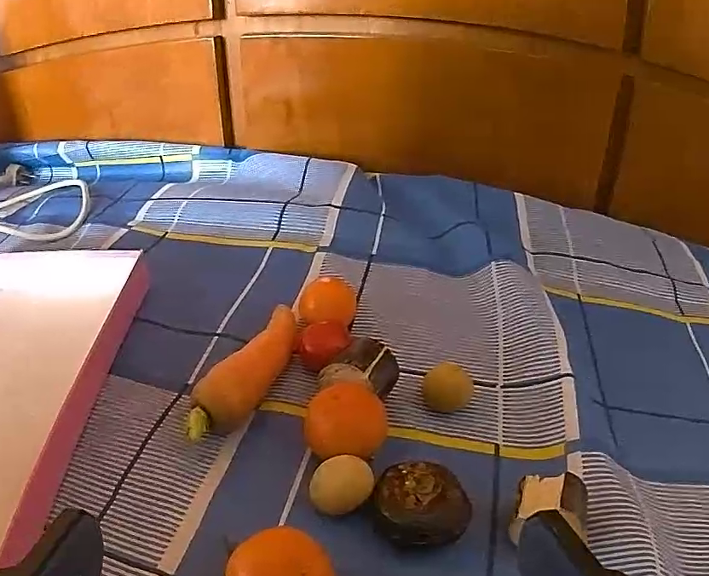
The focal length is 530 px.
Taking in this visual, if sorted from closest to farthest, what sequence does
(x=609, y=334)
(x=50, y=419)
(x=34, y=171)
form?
(x=50, y=419) < (x=609, y=334) < (x=34, y=171)

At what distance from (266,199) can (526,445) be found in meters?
0.293

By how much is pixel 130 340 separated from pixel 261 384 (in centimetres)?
10.5

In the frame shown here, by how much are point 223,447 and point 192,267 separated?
0.572ft

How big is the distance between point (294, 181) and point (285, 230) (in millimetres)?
78

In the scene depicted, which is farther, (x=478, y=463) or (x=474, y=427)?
(x=474, y=427)

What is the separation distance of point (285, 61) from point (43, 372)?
0.361 metres

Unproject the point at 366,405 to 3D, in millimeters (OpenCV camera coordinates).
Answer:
(6, 53, 235)

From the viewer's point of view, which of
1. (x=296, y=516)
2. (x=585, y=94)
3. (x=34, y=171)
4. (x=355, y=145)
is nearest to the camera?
(x=296, y=516)

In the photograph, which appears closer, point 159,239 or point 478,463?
point 478,463

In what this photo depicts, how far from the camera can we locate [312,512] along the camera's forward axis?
215mm

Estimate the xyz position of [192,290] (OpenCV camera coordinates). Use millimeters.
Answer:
(-113, 0, 354)

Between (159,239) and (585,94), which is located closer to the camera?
(159,239)

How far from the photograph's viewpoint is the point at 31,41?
48.1cm

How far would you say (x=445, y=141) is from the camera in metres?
0.496

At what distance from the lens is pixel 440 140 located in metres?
0.496

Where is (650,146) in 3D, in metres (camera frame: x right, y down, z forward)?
(0.295, -0.149, 0.451)

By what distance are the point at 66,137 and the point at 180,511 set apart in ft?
1.686

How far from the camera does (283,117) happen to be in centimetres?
50.9

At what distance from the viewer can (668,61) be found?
1.316 feet

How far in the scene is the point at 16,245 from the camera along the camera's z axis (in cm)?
40.2

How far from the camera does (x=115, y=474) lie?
0.725 feet

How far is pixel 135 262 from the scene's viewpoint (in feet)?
1.064
